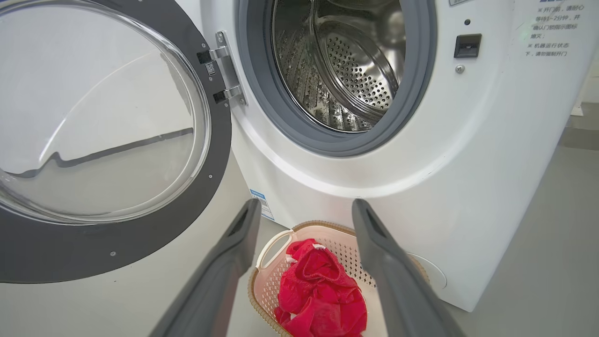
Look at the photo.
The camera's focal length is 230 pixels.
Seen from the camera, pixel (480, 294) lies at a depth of 39 cm.
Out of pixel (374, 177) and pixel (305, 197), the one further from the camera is pixel (305, 197).
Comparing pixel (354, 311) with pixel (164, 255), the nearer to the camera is pixel (354, 311).
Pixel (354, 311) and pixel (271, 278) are 18 cm apart.
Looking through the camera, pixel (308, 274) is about 44 cm away.
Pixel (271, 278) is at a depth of 50 cm.
